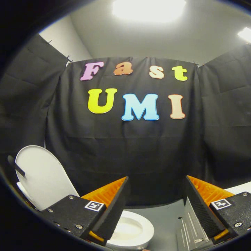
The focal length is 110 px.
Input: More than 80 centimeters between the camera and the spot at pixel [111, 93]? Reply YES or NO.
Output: YES
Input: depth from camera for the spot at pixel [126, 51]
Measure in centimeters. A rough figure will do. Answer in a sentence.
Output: Along the camera's viewing axis, the spot at pixel [126, 51] is 213 centimeters out.
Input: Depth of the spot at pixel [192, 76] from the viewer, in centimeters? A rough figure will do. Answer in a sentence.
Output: The range from the camera to the spot at pixel [192, 76] is 119 centimeters.
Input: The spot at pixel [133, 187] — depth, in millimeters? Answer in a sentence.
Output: In this image, the depth of the spot at pixel [133, 187] is roughly 983 millimeters.
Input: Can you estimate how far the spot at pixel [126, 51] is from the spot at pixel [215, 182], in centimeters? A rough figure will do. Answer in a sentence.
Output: The spot at pixel [126, 51] lies at a distance from the spot at pixel [215, 182] of about 308 centimeters.
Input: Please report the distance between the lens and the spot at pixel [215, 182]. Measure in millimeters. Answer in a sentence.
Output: Relative to the camera, the spot at pixel [215, 182] sits at a depth of 675 millimeters.
